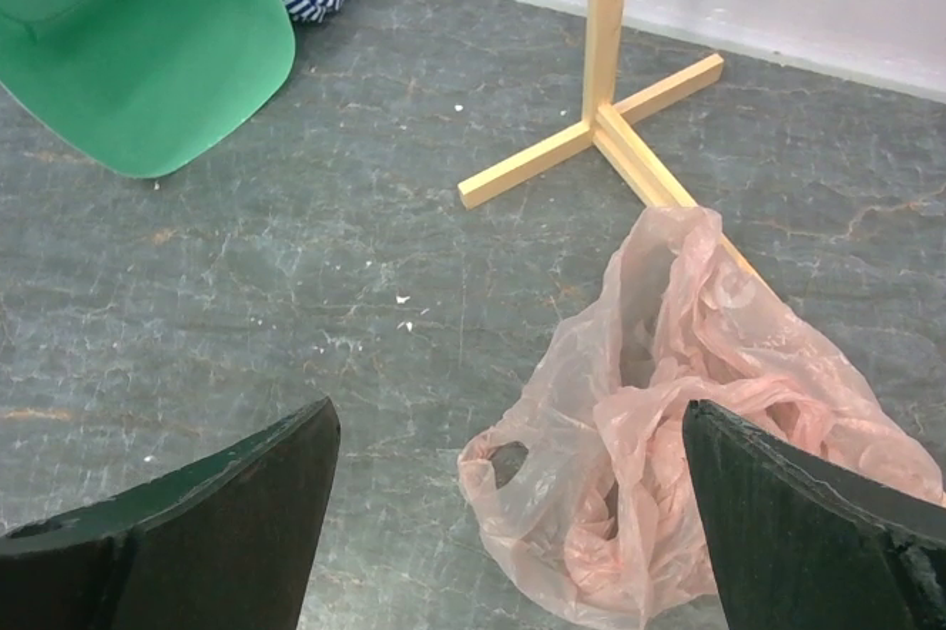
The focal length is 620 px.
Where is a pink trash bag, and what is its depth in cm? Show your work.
Location: (688, 334)
Endpoints: (526, 594), (818, 333)
Apparent size = √((818 − 526)² + (594 − 333)²) = 392 px
True size ≈ 24.6 cm
Depth = focal length × true size / apparent size = 620 × 24.6 / 392 = 38.9 cm
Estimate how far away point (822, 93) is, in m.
0.564
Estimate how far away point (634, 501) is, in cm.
33.9
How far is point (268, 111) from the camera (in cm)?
59.0
